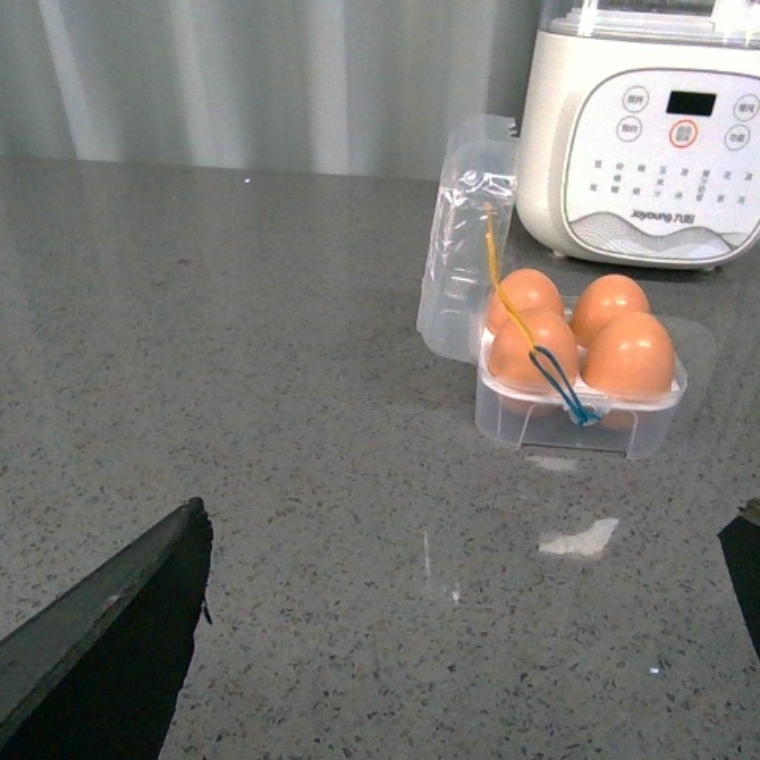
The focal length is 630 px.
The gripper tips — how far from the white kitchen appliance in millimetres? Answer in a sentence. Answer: The white kitchen appliance is located 427 mm from the end effector's fingertips.
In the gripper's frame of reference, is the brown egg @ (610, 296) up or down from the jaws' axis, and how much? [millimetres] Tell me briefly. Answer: Move 54 mm down.
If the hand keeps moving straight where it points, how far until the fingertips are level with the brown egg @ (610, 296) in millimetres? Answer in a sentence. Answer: Counting only the direction the gripper points, the brown egg @ (610, 296) is ahead of the jaw tips by 235 mm.
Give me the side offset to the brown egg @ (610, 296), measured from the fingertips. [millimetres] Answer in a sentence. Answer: The lateral offset of the brown egg @ (610, 296) from the gripper fingertips is 97 mm to the right.
